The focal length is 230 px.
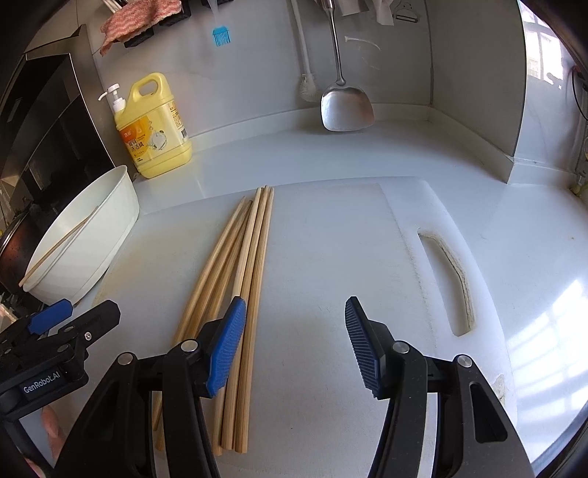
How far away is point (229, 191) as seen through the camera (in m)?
0.282

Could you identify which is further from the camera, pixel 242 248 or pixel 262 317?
pixel 242 248

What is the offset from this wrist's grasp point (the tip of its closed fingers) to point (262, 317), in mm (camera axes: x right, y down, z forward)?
(-23, 8, 17)

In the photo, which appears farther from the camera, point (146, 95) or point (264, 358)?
point (146, 95)

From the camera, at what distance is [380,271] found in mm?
155

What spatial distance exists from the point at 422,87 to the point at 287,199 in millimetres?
434

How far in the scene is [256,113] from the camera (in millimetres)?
408

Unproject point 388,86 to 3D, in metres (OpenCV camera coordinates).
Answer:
(0.195, -0.345, 0.353)

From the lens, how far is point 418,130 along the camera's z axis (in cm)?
34.9

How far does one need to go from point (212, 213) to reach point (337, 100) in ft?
0.924

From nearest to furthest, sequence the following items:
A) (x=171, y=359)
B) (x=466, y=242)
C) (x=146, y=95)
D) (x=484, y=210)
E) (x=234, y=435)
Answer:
(x=171, y=359) < (x=234, y=435) < (x=466, y=242) < (x=484, y=210) < (x=146, y=95)

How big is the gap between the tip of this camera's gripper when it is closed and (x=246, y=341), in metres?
0.038

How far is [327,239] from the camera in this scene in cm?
18.4

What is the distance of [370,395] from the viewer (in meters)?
0.102

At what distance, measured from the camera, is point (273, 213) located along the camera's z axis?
0.715ft

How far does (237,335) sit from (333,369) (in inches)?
2.29

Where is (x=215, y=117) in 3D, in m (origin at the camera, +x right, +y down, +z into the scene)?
(-0.173, -0.289, 0.405)

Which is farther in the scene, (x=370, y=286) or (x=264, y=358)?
(x=370, y=286)

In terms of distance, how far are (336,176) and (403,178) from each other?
8.0 cm

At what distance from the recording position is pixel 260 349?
0.131 metres

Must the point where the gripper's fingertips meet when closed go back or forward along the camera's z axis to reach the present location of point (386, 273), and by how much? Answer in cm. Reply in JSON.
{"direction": "forward", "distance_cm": 2.4}

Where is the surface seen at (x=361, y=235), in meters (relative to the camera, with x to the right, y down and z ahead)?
(0.054, -0.012, 0.180)

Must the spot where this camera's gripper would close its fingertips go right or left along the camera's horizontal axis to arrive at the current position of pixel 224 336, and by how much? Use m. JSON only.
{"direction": "left", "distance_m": 0.030}

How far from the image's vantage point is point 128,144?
33.7 centimetres

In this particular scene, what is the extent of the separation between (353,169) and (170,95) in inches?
14.88

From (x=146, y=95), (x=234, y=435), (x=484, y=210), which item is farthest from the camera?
(x=146, y=95)

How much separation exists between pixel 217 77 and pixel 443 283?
0.502m
